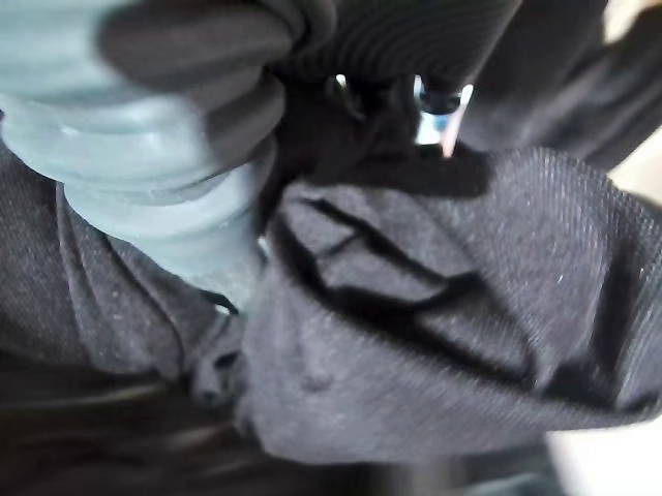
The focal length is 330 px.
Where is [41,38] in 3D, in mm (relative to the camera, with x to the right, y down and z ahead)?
(-32, -26, 38)

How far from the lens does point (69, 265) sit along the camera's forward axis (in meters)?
0.078

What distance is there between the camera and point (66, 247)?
0.253ft

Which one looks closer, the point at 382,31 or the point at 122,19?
the point at 122,19

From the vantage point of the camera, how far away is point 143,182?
58mm

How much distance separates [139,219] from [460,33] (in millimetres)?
78

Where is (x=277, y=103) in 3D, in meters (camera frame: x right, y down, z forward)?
(-0.007, -0.031, 0.064)

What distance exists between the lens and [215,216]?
0.062 m

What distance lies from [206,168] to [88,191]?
0.023 meters

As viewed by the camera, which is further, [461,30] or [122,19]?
[461,30]

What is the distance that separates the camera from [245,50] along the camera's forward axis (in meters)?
0.049

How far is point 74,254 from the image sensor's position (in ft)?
0.256

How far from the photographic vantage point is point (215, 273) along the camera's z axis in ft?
0.234

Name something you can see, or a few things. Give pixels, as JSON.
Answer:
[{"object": "grey door seal", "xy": [155, 176]}]

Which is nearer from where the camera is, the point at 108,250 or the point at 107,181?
the point at 107,181

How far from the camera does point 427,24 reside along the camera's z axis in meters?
0.068

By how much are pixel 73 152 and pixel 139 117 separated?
0.015 m

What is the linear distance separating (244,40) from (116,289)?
2.56 inches
